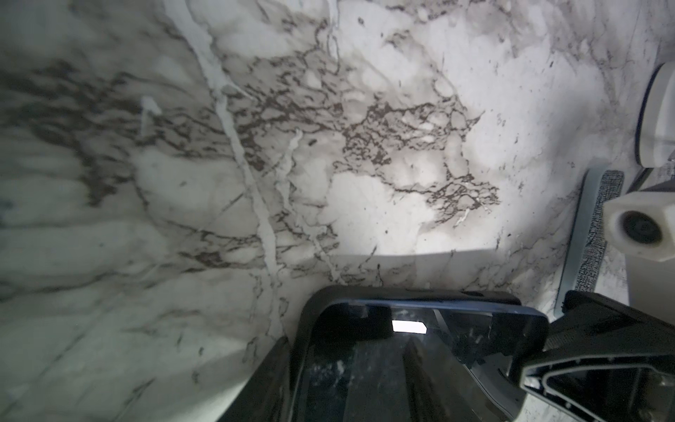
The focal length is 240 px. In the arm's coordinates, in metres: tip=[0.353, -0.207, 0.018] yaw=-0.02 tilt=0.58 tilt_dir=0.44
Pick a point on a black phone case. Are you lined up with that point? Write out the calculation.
Black phone case: pixel (310, 310)
Where the gripper would land: (344, 353)
Offset right in the image ≈ -0.010 m
Offset up in the image ≈ 0.016 m
Image right, in the arm's axes = (cos(yaw), sin(yaw)) = (cos(-0.02), sin(-0.02)) = (1.000, -0.020)
Image up, in the arm's axes = (-sin(yaw), cos(yaw)) = (0.020, 1.000)
Move = offset right × image right + offset up × image up = -0.010 × (1.000, -0.020) + 0.016 × (0.020, 1.000) = (-0.010, 0.016) m
Goal = tip + move = (0.353, -0.207) + (-0.010, 0.016) = (0.343, -0.191) m
Length of the move = √((-0.010)² + 0.016²) = 0.019 m
Lined up (within 0.02 m)? 0.019 < 0.02, so yes
